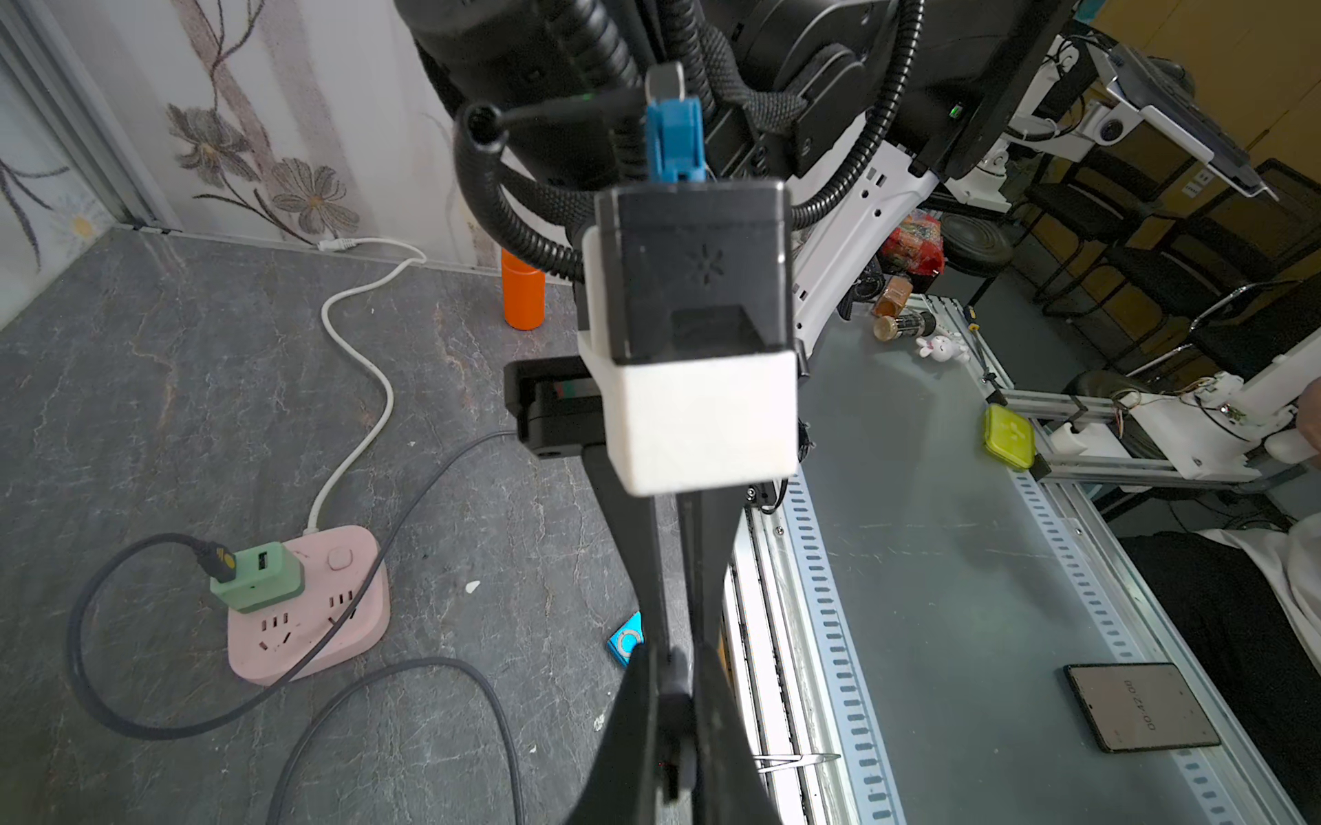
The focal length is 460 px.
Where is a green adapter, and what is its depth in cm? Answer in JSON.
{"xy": [268, 568], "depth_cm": 33.0}
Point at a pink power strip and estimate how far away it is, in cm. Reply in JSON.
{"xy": [272, 634], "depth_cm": 34.3}
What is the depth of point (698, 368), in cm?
6.9
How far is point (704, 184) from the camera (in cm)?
6.5
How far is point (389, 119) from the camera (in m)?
0.59
